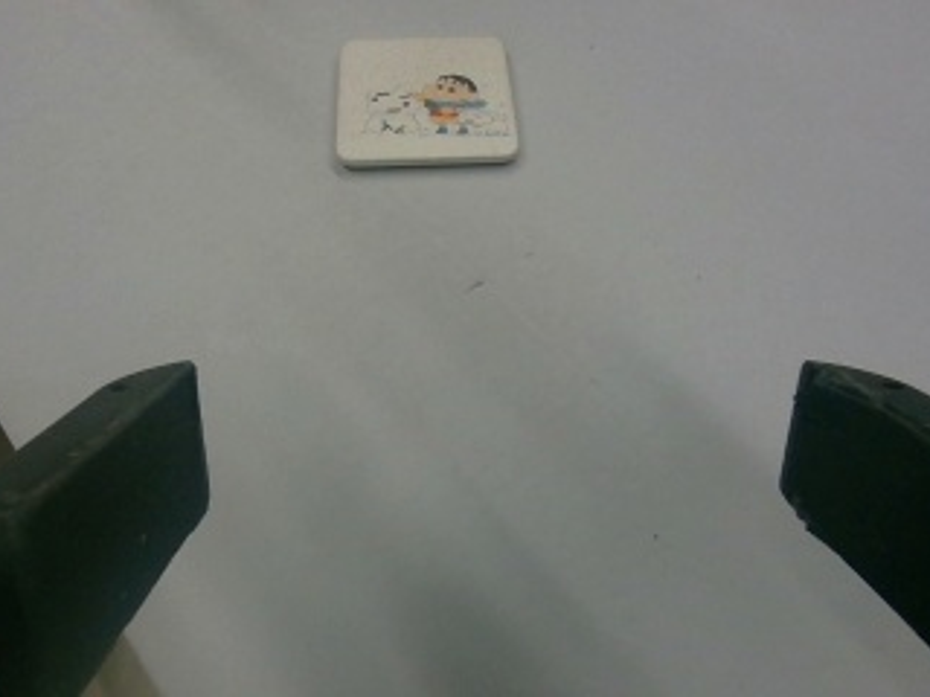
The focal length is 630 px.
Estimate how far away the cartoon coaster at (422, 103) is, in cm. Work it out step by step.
Physical size ~ 5.6 cm
Opposite edges: (339, 105), (511, 99)
Size in pixels = sqrt((511 - 339)**2 + (105 - 99)**2) = 172 px
Distance from the camera = focal length * physical size / size in pixels = 630 * 5.6 / 172 = 20.5 cm
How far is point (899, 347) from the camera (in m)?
0.172
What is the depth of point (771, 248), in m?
0.187
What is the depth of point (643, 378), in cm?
16.7
